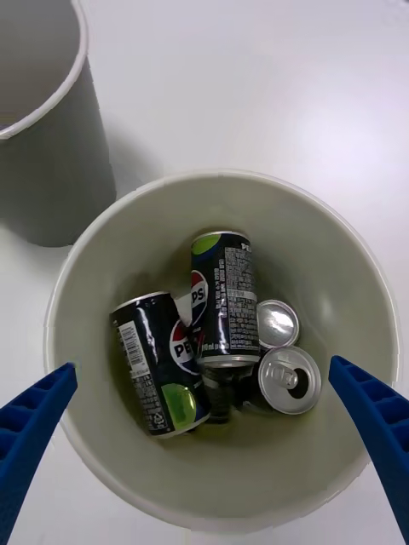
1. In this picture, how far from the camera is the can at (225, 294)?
25.2 centimetres.
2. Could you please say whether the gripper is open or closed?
The gripper is open.
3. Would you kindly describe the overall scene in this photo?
The camera looks down into a round, pale bin holding several drink cans, some of them black with a red, white and blue logo and lime-green details. Another gray container stands at the upper left on a white surface. Two blue gripper fingers reach in from the left and right edges.
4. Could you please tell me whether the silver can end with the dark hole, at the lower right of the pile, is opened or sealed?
It is opened.
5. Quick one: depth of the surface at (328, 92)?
53.8 centimetres.
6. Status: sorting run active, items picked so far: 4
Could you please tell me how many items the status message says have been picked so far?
The status message says 4 items have been picked so far.
